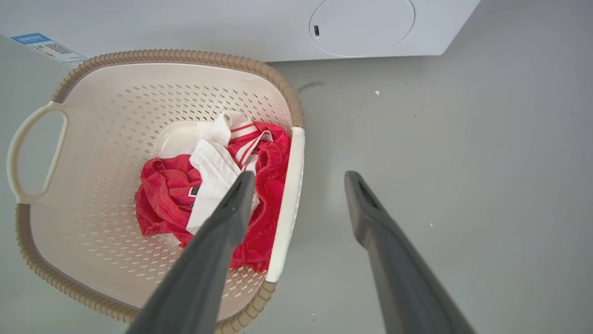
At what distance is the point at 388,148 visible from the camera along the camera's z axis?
33.2 centimetres

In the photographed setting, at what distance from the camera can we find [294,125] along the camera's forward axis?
0.21 m

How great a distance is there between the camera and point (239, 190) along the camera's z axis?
10.1 centimetres

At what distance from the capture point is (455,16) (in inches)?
9.16

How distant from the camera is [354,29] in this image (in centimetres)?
26.6

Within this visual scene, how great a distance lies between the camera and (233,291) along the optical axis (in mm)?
227

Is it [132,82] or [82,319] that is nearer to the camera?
[132,82]

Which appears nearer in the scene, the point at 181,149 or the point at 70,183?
the point at 70,183

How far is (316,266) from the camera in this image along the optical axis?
0.33 meters

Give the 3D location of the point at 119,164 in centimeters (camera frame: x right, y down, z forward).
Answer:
(-26.4, 0.1, 34.0)

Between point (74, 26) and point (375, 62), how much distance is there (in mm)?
426

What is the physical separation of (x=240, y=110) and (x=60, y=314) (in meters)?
0.49

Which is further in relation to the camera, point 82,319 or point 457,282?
point 82,319

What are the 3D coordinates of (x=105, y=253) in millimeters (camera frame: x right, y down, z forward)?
(-230, 108, 271)

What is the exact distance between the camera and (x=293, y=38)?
29.1 cm

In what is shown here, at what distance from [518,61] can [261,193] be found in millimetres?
409

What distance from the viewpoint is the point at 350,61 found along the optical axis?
1.198 feet

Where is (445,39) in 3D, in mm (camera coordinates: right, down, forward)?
(180, -149, 267)

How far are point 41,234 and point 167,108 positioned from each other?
21.6 cm

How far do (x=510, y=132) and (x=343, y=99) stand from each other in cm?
23.4

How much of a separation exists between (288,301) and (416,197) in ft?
0.77
